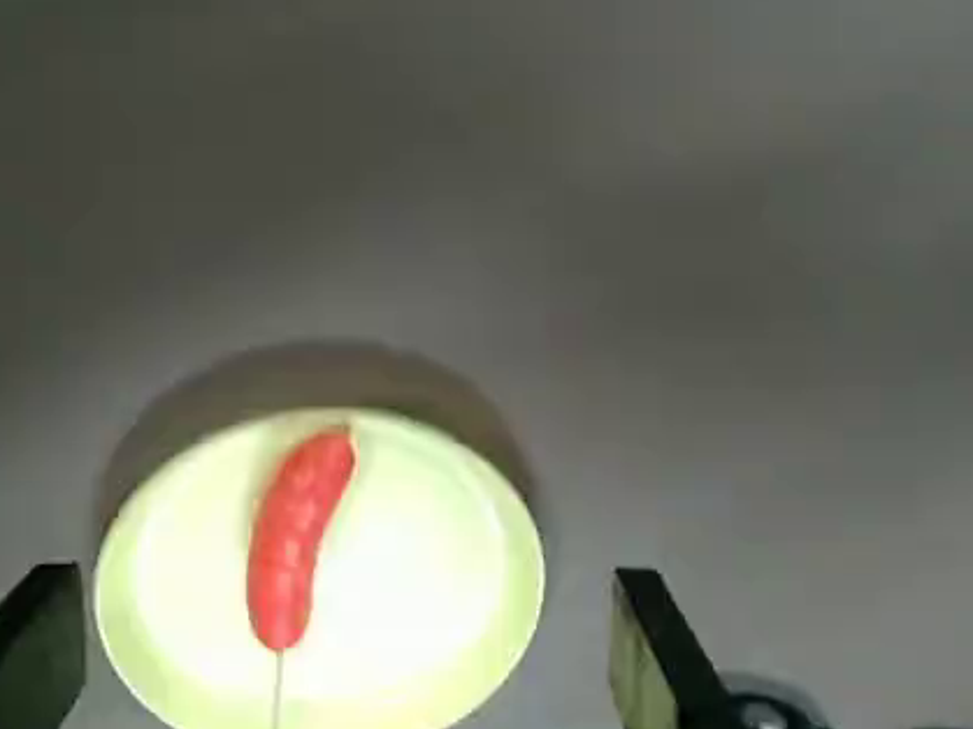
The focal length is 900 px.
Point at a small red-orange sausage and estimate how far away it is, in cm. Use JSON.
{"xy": [298, 539], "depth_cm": 37.1}
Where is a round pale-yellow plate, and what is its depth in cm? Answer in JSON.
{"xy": [444, 593], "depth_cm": 40.8}
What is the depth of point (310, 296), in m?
0.339
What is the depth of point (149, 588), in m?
0.391
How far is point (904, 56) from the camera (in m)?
0.331
